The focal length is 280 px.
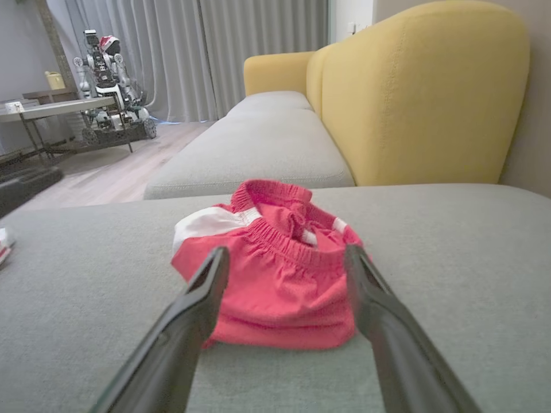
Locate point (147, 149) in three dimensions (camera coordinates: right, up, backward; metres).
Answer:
(-1.129, 0.505, -2.559)

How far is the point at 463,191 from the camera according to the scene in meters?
0.477

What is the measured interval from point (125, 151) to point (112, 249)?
2536mm

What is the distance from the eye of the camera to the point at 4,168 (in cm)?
225.6

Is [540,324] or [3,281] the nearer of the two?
[540,324]

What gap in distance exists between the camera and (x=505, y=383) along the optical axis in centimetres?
19.5

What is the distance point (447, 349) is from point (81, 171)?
2.515 meters

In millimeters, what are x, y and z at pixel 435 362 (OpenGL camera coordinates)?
(34, -34, -60)

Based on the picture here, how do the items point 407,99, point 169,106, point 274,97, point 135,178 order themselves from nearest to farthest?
point 407,99 → point 135,178 → point 274,97 → point 169,106

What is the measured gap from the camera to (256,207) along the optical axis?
0.287m

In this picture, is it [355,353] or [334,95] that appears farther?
[334,95]

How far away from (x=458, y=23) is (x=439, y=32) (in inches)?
1.39

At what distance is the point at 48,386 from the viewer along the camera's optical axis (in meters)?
0.223

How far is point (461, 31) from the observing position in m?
0.498

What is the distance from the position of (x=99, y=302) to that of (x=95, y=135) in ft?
9.689

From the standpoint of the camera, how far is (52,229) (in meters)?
0.461

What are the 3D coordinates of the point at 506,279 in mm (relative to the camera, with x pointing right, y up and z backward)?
(232, -74, -278)

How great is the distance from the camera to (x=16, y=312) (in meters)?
0.291

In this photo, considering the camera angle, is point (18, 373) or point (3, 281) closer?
point (18, 373)

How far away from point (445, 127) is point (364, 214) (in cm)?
31.8

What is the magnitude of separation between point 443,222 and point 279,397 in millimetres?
305

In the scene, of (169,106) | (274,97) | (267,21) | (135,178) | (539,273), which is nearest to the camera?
(539,273)

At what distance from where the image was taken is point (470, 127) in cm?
56.1
